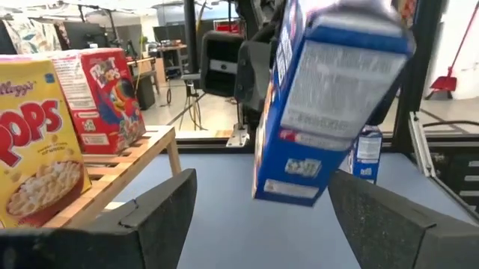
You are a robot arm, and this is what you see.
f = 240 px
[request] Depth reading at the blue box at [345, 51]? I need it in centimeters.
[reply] 8.4 cm
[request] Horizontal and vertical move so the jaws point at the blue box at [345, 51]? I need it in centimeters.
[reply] Right by 2.6 cm and up by 5.5 cm
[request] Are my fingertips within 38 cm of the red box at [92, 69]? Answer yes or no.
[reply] Yes
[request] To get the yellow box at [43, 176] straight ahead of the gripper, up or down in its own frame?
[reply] Down
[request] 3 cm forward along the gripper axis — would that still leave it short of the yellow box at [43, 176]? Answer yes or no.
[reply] Yes
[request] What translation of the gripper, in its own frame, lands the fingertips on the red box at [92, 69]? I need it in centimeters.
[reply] Left by 17.5 cm, up by 3.4 cm and forward by 17.7 cm
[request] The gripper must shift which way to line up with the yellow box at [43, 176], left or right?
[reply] Left
